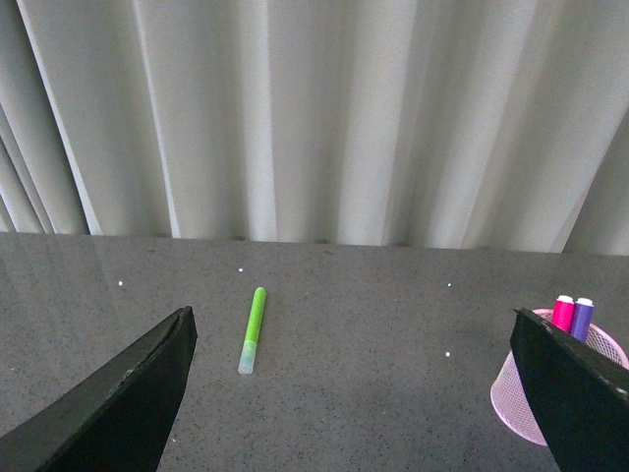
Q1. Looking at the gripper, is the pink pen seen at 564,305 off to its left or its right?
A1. Going by the photo, right.

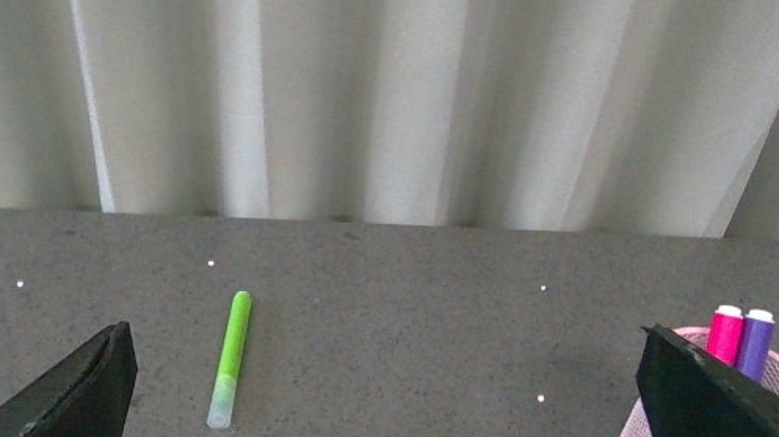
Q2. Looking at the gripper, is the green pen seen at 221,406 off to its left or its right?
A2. Going by the photo, left.

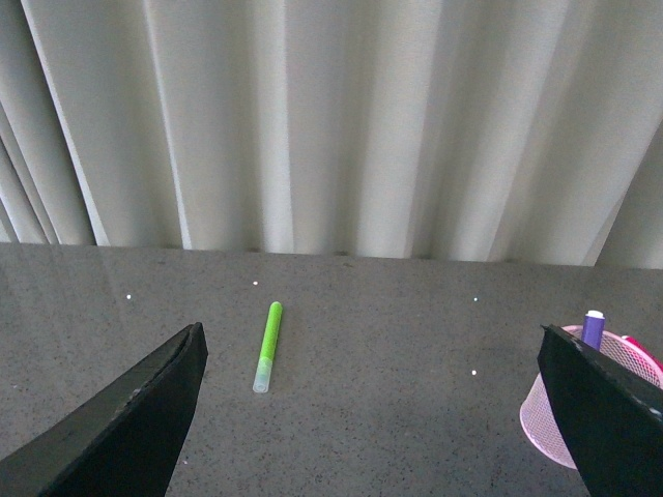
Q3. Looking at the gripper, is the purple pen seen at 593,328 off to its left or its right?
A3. Going by the photo, right.

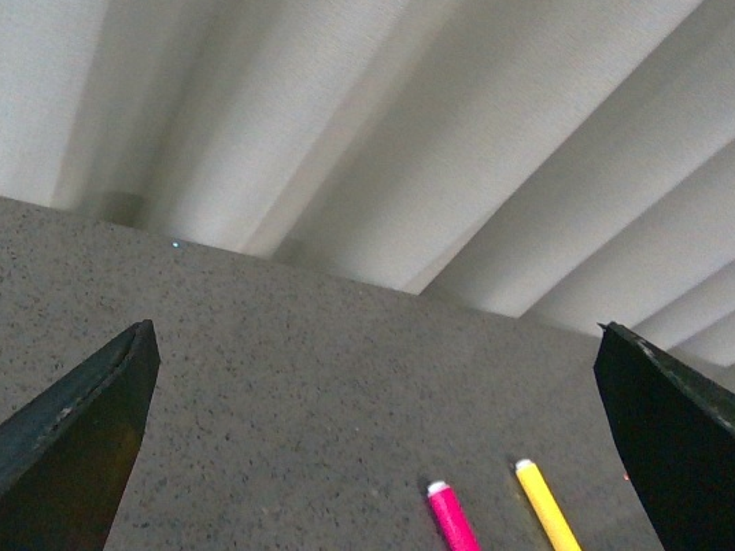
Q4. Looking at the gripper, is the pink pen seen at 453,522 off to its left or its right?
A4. Going by the photo, right.

